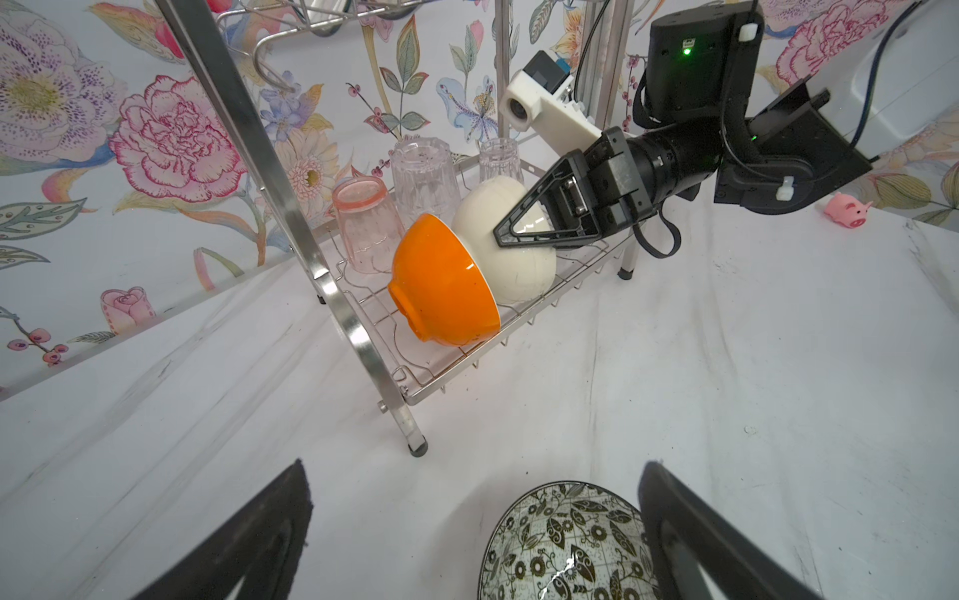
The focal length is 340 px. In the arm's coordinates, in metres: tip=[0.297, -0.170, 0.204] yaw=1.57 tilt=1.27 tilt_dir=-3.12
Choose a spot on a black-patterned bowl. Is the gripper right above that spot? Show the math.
Black-patterned bowl: pixel (567, 548)
Where the gripper would land: (490, 578)
Offset right in the image ≈ 0.053 m
Offset up in the image ≈ 0.019 m
Image right, in the arm's axes = (cos(yaw), sin(yaw)) = (cos(1.57), sin(1.57)) = (0.001, 1.000)
Image up, in the arm's axes = (-sin(yaw), cos(yaw)) = (-1.000, 0.001)
Move = offset right × image right + offset up × image up = 0.053 × (0.001, 1.000) + 0.019 × (-1.000, 0.001) = (-0.019, 0.053) m
Target = tip + move = (0.297, -0.170) + (-0.019, 0.053) = (0.278, -0.117) m
Length of the move = √((-0.019)² + 0.053²) = 0.056 m
Lined up (within 0.02 m)? 0.056 ≥ 0.02, so no
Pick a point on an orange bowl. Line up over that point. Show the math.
Orange bowl: pixel (441, 292)
Where the gripper would land: (490, 578)
Offset right in the image ≈ -0.026 m
Offset up in the image ≈ 0.143 m
Image right, in the arm's axes = (cos(yaw), sin(yaw)) = (cos(1.57), sin(1.57)) = (0.001, 1.000)
Image up, in the arm's axes = (-sin(yaw), cos(yaw)) = (-1.000, 0.001)
Move = offset right × image right + offset up × image up = -0.026 × (0.001, 1.000) + 0.143 × (-1.000, 0.001) = (-0.143, -0.026) m
Target = tip + move = (0.297, -0.170) + (-0.143, -0.026) = (0.154, -0.196) m
Length of the move = √((-0.143)² + (-0.026)²) = 0.145 m
Already lined up (within 0.02 m)? 0.145 ≥ 0.02, so no
